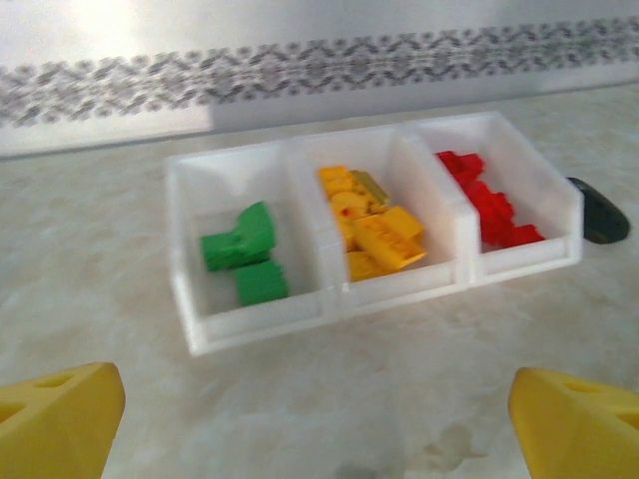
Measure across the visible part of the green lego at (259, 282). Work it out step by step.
Physical size ≈ 4.1 cm
Endpoints: (237, 288), (284, 277)
Size in pixels = √((284 − 237)² + (288 − 277)²) = 48 px
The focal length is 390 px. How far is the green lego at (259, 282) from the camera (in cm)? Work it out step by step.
Distance from the camera = focal length × physical size ÷ size in pixels = 390 × 4.1 ÷ 48 = 33.3 cm
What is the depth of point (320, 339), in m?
0.343
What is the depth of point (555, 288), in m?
0.384
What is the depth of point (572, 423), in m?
0.073
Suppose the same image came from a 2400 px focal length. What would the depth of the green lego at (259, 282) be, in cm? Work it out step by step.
Distance from the camera = focal length × physical size ÷ size in pixels = 2400 × 4.1 ÷ 48 = 205.0 cm
